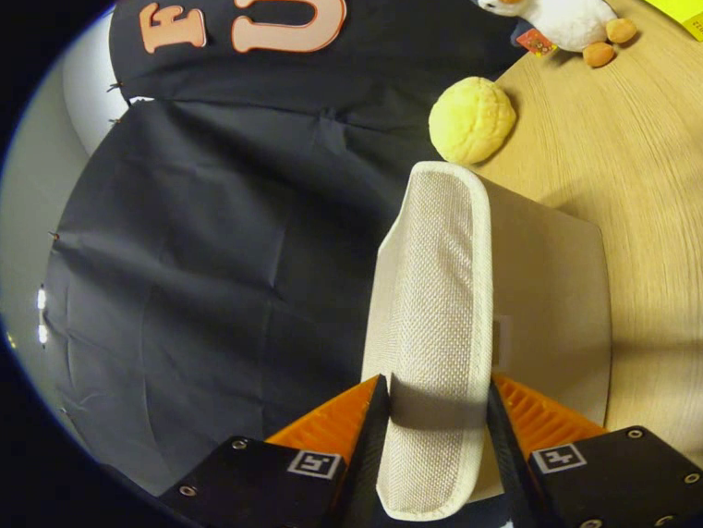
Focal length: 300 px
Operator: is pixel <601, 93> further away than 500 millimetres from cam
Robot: No
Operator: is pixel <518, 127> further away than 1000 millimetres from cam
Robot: No
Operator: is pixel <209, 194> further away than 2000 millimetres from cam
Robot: No
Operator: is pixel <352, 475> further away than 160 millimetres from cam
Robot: No
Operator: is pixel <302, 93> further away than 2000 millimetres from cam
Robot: No
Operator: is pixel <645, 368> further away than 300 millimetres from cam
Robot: No
